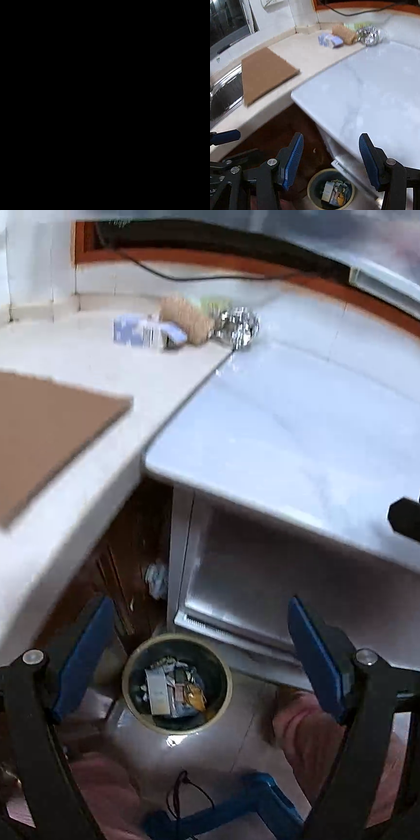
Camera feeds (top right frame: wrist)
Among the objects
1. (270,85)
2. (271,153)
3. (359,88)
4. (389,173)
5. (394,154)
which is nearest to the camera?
(389,173)

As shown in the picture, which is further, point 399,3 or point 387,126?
point 399,3

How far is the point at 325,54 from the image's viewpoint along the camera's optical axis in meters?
0.379

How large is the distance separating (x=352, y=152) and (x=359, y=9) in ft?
1.621

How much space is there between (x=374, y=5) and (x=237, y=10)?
0.779m

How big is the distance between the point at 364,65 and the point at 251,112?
28.2 centimetres

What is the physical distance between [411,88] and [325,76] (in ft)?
0.614

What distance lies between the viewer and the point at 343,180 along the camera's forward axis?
650mm

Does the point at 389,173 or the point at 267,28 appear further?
the point at 267,28

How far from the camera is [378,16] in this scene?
345 mm

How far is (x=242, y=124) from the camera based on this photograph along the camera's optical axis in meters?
0.256

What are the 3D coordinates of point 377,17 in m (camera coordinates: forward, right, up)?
(0.355, 0.211, 0.310)

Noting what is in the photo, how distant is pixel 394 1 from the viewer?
0.869 ft

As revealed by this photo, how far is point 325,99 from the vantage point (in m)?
0.245

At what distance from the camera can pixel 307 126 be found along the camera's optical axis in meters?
0.406

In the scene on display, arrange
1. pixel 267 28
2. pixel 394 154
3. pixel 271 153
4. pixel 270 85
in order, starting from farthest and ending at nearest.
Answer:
pixel 267 28, pixel 271 153, pixel 270 85, pixel 394 154

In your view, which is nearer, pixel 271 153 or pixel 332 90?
pixel 332 90

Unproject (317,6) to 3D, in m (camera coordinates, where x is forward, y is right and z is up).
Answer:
(0.555, -0.003, 0.516)

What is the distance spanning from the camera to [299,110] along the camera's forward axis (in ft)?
1.136

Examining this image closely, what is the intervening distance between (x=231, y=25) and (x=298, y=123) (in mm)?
763

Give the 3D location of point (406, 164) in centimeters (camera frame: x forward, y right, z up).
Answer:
(12.4, 11.1, -7.5)

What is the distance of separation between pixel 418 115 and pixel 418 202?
0.165 m

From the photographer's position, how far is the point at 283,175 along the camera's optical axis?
0.071m
